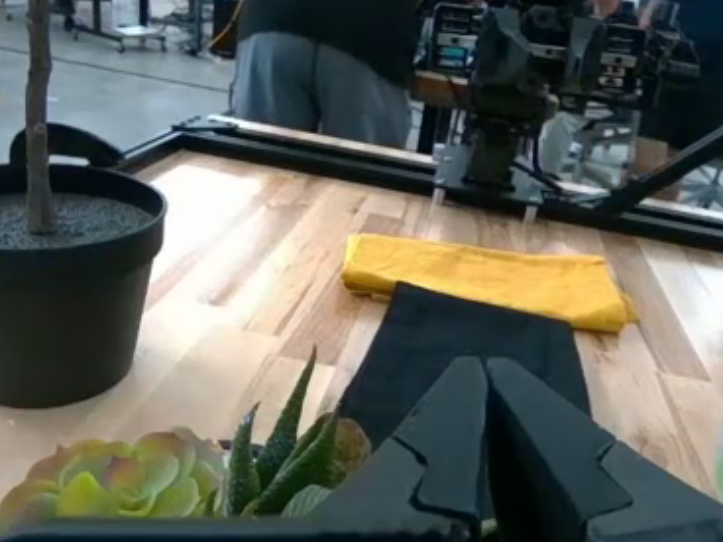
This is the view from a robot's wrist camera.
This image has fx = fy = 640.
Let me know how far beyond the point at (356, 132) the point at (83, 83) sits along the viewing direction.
315.0 cm
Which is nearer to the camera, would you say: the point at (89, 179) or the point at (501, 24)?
the point at (89, 179)
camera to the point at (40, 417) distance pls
34.3 cm
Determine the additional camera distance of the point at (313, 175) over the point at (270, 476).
56.6 cm
